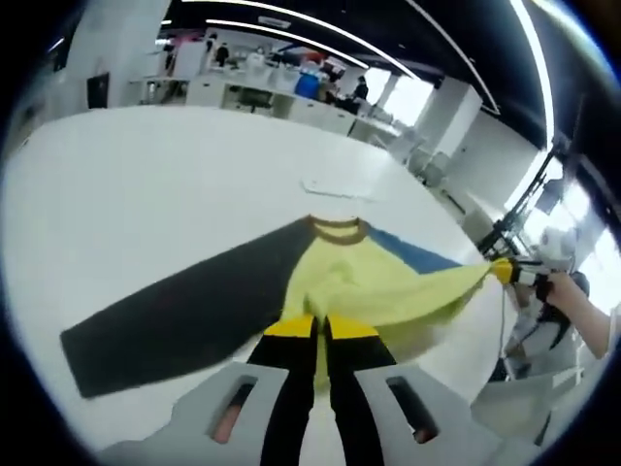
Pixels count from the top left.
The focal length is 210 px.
Distance between the white table at pixel column 146, row 193 and the collar at pixel column 338, row 236 please
(in mm) Digits only.
=> 384
Ranking the spot at column 469, row 116 and the white table at pixel column 146, row 193 by distance from the camera, which comes out farther?
=> spot at column 469, row 116
Estimate depth: the spot at column 423, row 346. (in mm) Digits only.
=> 269
Tell me if the collar at pixel column 338, row 236 is beyond 500 mm from the camera. Yes or no?
=> No.
For the log: distance between the spot at column 423, row 346 and the spot at column 321, row 244, in mm? Digits only.
=> 256
what depth is the spot at column 321, row 244 at
(in mm) Digits only.
=> 359
Please report how much more distance separates the camera from the spot at column 330, row 68 than from the spot at column 162, row 343. (in mm) Digits only.
=> 3871
The spot at column 292, row 198 is how far from the camera, in mm? Digits only.
=> 437
